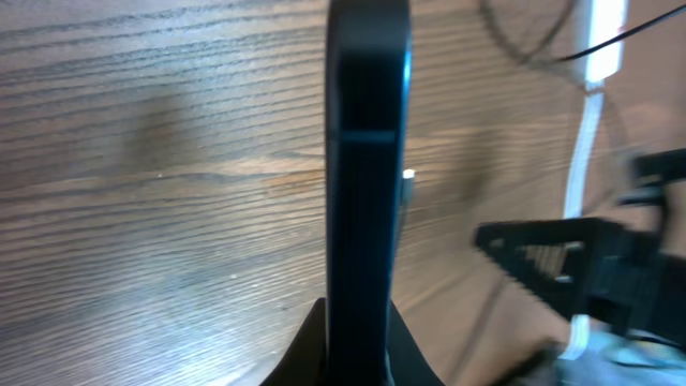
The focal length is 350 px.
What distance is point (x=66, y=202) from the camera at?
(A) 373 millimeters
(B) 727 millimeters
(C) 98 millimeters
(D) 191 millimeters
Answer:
D
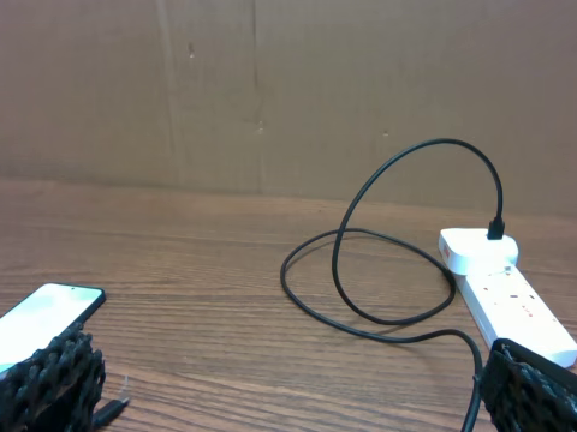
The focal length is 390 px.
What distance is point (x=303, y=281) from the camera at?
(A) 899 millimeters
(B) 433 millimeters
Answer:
B
